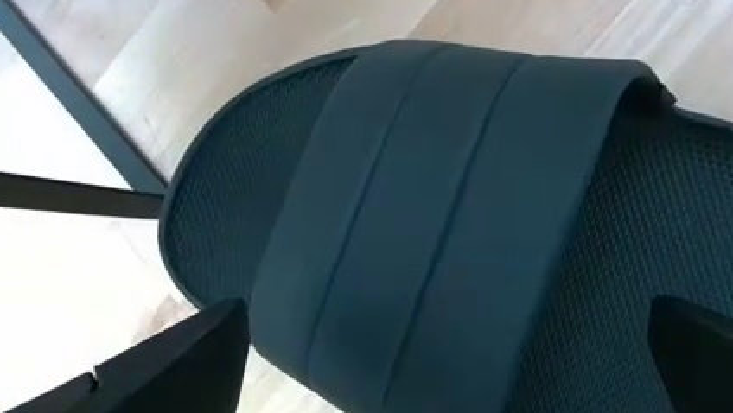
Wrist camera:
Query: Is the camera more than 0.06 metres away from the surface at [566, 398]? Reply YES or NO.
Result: YES.
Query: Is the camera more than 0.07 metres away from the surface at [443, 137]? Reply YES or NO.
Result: YES.
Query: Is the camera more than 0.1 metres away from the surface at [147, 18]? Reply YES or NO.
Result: YES.
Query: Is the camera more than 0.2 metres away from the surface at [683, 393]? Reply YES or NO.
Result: NO.
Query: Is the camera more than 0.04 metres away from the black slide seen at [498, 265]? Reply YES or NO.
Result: YES.
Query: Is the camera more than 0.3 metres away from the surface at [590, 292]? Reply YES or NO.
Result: NO.
